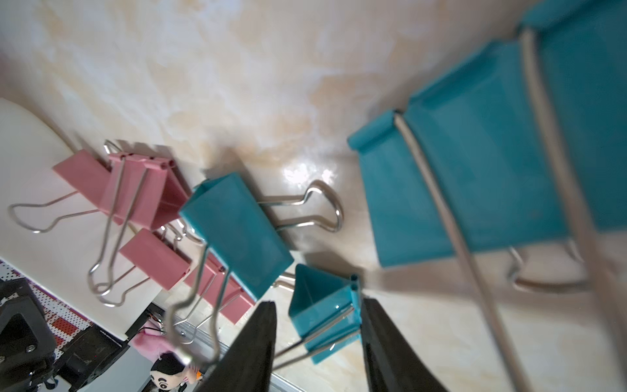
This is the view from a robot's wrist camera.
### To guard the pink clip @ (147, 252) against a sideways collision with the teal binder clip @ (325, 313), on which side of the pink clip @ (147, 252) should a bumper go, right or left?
right

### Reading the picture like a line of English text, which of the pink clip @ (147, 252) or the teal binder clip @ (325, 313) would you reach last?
the teal binder clip

